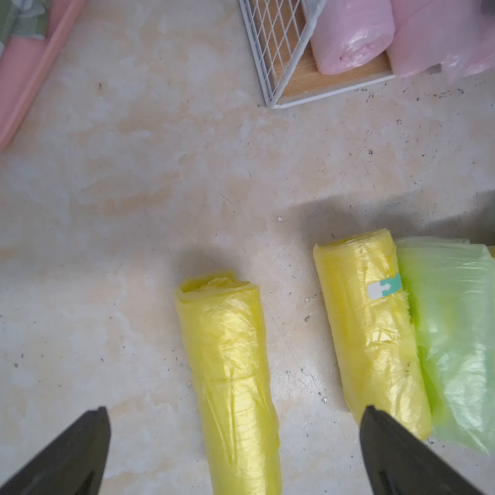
the yellow roll at pixel (x=218, y=303) forward offset from the gripper tips along the tool axis:
76mm.
TCP correction for the green roll at pixel (x=452, y=277):
Right by 136mm / up by 5mm.
in-plane offset from the tool axis to the pink roll at pixel (x=353, y=33):
Right by 73mm / up by 126mm.
remaining TCP advance to the pink roll at pixel (x=353, y=33):
136mm.
gripper lateral delta to the yellow roll at pixel (x=218, y=303):
Left by 5mm.
the green roll at pixel (x=452, y=277) forward distance from tips along the tool axis:
84mm.
